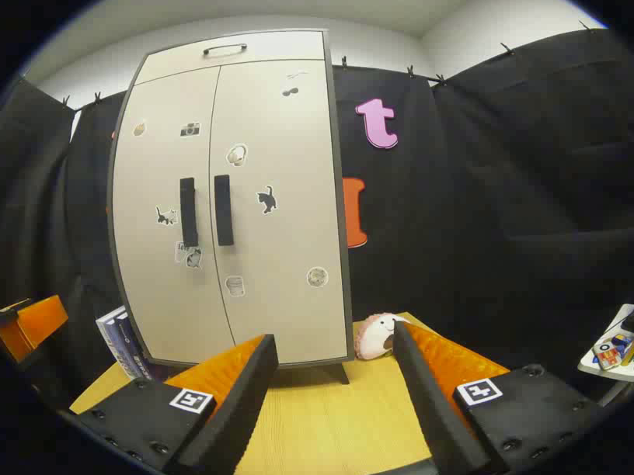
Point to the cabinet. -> (232, 199)
